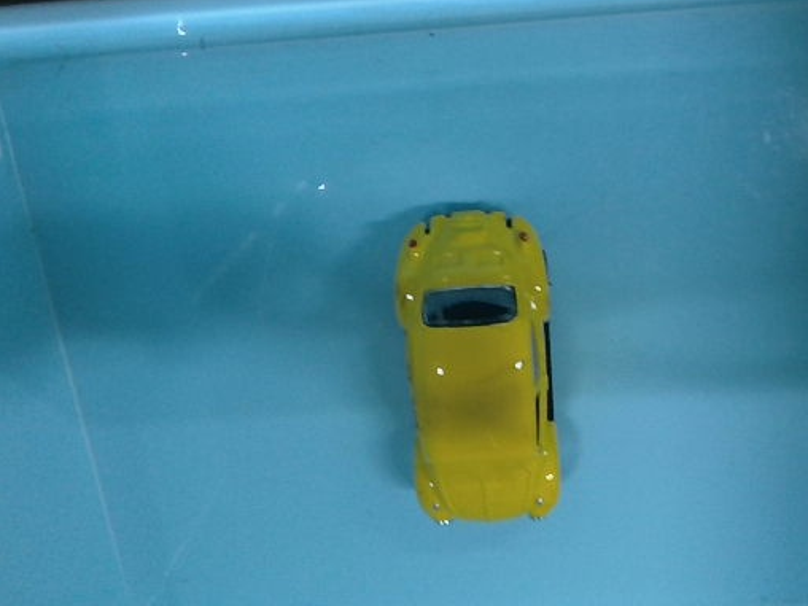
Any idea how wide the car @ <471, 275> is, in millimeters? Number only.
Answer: 45
